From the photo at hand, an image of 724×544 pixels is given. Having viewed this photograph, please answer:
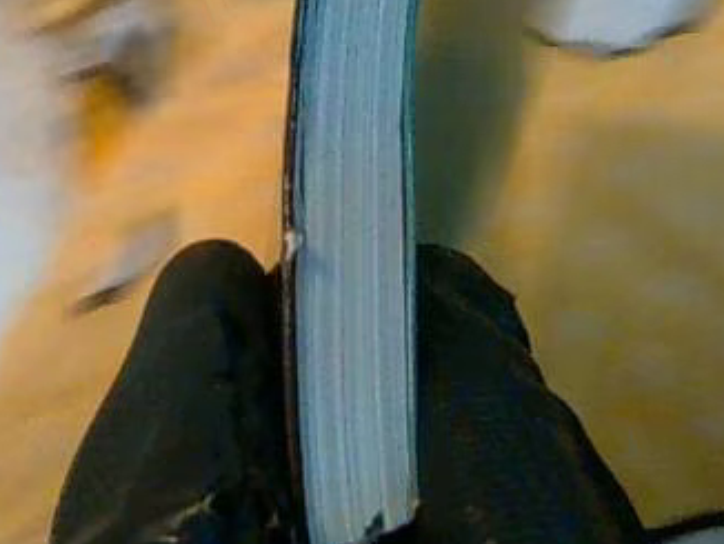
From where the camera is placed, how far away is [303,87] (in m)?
0.067

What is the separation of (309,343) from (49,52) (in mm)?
314

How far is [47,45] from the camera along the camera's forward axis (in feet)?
1.123

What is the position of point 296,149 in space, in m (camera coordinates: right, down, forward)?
(-0.005, -0.009, 0.067)

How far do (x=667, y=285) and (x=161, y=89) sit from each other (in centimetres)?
17.8

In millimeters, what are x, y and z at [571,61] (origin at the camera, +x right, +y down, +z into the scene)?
(78, -80, 346)

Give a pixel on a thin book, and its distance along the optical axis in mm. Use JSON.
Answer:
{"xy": [383, 72], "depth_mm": 67}

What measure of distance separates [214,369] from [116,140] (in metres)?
0.265

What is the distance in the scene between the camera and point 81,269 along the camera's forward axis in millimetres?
278

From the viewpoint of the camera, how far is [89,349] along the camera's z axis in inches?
10.30

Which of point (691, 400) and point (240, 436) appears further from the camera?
point (691, 400)

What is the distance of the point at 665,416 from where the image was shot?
274 millimetres

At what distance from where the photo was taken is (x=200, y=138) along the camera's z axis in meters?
0.287

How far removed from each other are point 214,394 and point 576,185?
0.259 m

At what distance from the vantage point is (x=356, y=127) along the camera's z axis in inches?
2.64

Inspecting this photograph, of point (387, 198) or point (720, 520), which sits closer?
point (387, 198)

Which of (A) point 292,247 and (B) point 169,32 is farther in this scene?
(B) point 169,32

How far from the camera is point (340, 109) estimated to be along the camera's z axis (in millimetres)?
67
